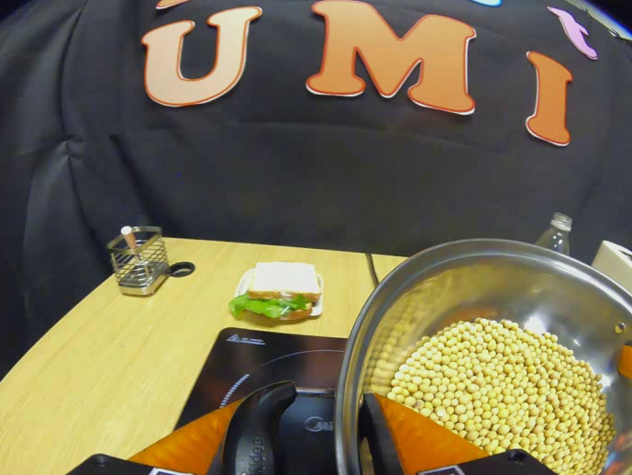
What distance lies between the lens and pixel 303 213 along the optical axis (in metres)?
0.66

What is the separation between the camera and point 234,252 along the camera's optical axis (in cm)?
62.5

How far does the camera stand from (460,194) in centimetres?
59.7

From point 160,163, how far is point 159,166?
0.01 meters

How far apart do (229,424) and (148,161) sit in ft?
2.42

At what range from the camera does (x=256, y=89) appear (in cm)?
53.8

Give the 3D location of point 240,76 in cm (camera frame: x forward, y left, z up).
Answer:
(52.6, 15.1, 39.6)

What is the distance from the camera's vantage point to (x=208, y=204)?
678mm

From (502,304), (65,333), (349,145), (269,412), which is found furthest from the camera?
(349,145)

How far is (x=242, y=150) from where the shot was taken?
0.60 meters

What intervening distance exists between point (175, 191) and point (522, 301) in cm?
73.0

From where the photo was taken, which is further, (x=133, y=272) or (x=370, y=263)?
(x=370, y=263)

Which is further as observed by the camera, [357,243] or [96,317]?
[357,243]

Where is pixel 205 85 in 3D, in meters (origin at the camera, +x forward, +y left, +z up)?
(0.539, 0.233, 0.391)

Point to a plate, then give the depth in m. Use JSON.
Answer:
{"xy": [316, 283], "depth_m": 0.455}

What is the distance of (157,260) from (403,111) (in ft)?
1.87

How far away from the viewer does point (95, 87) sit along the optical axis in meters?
0.52

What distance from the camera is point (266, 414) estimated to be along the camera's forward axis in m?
0.10
